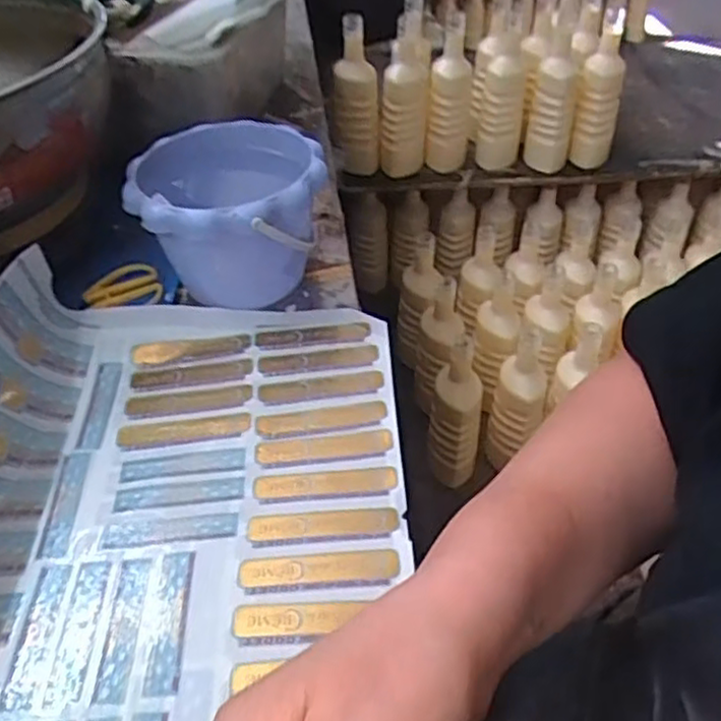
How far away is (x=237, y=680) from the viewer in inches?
15.13

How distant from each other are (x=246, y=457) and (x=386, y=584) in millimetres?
134

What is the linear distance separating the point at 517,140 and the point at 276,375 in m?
1.10

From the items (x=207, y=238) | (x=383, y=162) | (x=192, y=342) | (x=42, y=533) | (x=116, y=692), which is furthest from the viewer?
(x=383, y=162)

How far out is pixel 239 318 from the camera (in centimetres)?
59.9

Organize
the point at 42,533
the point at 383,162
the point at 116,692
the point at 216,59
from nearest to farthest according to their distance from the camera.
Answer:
the point at 116,692
the point at 42,533
the point at 216,59
the point at 383,162

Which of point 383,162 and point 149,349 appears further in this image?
point 383,162

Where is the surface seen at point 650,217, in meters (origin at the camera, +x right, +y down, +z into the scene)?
(0.573, -0.284, 1.416)

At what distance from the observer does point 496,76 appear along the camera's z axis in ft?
4.11

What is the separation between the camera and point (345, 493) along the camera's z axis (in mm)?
471

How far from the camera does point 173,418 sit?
0.53m

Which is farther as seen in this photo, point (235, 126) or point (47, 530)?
point (235, 126)

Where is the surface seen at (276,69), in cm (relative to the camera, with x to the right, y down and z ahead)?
(-10.3, -35.7, 87.9)

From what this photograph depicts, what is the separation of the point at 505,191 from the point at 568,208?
5.66 inches

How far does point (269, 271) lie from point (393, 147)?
0.82 m

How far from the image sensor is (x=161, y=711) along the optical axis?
1.225 feet

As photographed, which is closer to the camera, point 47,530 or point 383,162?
point 47,530

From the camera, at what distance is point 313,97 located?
0.93 m

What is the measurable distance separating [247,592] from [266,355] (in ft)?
0.67

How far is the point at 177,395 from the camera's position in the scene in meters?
0.54

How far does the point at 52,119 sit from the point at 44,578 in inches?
12.14

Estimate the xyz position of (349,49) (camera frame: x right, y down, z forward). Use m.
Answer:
(-0.019, -0.515, 1.185)

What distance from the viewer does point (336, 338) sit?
1.901 ft
